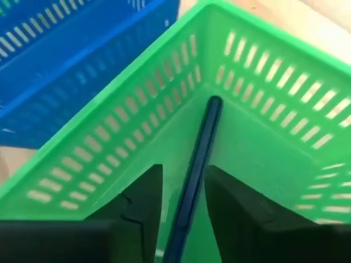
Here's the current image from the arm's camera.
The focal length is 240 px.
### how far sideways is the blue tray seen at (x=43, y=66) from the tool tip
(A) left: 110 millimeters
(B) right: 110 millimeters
A

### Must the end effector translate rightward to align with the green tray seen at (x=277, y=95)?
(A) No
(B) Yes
B

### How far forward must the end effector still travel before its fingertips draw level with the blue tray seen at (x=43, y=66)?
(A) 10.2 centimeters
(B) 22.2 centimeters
A

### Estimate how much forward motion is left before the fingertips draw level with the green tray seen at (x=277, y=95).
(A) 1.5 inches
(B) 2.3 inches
A

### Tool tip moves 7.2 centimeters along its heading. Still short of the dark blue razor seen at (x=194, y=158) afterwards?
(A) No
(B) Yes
A

